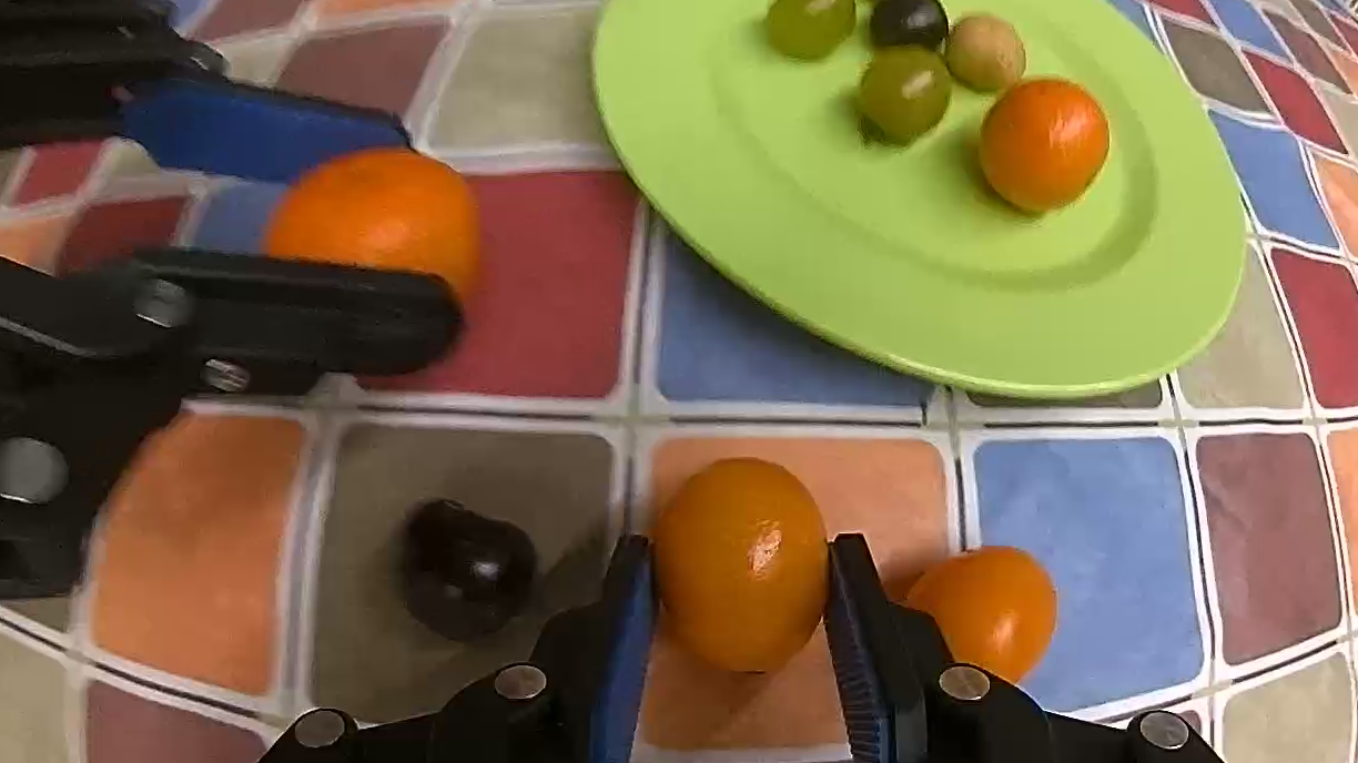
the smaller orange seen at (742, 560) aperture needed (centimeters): 2.9
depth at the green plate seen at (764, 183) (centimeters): 17.0
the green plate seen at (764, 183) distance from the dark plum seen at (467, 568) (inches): 4.5
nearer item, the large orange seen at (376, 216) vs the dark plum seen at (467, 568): large orange
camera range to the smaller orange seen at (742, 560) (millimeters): 109
